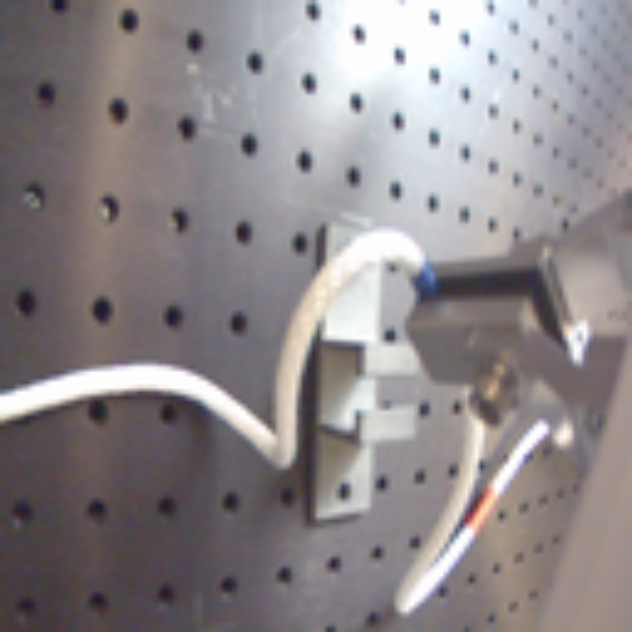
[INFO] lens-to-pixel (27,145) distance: 13.9 cm.
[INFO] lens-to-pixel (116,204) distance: 15.8 cm.
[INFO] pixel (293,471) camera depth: 19.8 cm.
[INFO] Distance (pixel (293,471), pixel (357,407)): 3.4 cm.
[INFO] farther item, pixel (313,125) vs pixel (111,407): Pixel (313,125).
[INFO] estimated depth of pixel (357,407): 21.1 cm.
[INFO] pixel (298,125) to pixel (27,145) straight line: 10.1 cm.
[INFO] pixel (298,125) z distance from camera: 19.7 cm.
